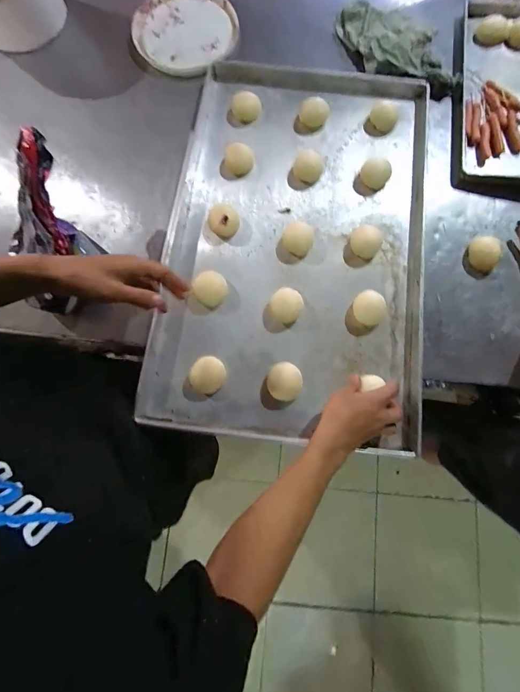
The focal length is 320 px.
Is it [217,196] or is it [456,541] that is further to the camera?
[456,541]

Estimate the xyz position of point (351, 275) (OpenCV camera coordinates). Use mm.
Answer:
(169, -131, 549)

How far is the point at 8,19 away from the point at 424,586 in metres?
2.073

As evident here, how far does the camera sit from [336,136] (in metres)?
0.575

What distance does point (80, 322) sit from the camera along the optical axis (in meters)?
0.583

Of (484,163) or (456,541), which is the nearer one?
(484,163)

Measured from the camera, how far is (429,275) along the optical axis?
1.771 ft

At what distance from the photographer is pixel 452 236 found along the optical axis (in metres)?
0.550

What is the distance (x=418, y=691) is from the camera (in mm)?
1108

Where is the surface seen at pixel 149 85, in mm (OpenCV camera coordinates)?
(-237, -565, 643)

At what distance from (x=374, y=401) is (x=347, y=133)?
1.727ft

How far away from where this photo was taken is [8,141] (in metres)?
0.626

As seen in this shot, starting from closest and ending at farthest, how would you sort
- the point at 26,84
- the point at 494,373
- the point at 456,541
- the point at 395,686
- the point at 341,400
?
1. the point at 341,400
2. the point at 494,373
3. the point at 26,84
4. the point at 395,686
5. the point at 456,541

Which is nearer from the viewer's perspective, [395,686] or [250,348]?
[250,348]

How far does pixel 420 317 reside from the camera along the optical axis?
1.678 ft

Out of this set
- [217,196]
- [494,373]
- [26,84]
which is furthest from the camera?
[26,84]

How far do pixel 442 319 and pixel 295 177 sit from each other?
1.266 ft

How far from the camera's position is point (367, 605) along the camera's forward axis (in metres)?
1.257

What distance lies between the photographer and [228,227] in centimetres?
55.4

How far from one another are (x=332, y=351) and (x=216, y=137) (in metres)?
0.483

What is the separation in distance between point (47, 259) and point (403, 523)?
1690 millimetres

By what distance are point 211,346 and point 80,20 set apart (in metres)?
0.784

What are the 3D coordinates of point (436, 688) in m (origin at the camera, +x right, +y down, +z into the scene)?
(0.559, 1.054, 1.077)
